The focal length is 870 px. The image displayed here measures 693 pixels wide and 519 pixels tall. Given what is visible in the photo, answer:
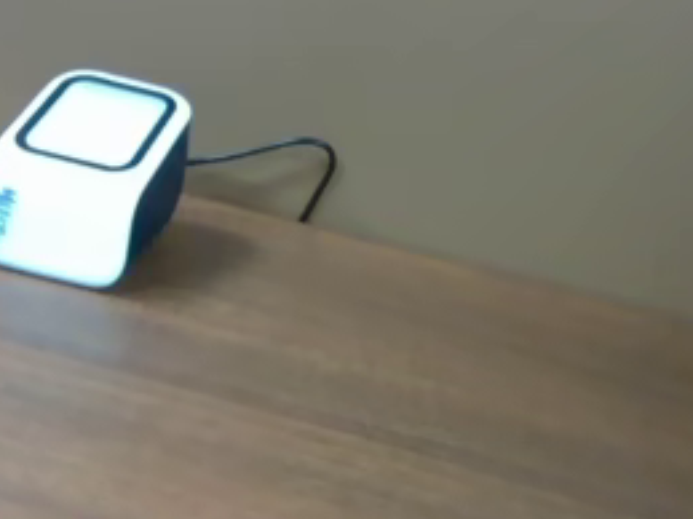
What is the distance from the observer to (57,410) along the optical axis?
1.312 ft

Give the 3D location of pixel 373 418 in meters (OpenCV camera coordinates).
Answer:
(0.015, 0.080, 0.432)

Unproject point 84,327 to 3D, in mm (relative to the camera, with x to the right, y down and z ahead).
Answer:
(-133, 36, 465)

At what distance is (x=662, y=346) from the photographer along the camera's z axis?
556 mm

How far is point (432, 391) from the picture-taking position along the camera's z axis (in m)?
0.461

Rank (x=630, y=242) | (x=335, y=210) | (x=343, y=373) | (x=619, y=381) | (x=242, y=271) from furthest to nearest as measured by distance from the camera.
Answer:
1. (x=335, y=210)
2. (x=630, y=242)
3. (x=242, y=271)
4. (x=619, y=381)
5. (x=343, y=373)

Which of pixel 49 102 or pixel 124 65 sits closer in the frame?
pixel 49 102

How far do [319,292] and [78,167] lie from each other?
6.09 inches

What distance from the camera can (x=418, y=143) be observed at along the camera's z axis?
601 mm

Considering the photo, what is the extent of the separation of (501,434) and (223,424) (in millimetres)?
140

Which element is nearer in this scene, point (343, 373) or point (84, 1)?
point (343, 373)

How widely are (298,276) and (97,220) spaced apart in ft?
0.424

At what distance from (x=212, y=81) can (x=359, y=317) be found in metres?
0.208

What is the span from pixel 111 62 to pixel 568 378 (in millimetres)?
380

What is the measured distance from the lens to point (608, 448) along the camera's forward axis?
0.439 metres

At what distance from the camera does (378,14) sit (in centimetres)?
57.5

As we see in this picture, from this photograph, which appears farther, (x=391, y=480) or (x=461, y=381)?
(x=461, y=381)

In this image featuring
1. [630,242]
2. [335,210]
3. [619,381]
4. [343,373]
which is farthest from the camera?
[335,210]

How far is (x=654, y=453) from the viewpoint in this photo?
443 mm

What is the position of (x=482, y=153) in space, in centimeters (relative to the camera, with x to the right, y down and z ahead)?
(9.5, -7.2, 59.3)

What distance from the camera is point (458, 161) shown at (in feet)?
1.968

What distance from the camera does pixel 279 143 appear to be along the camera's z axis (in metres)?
0.624

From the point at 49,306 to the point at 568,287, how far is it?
345mm
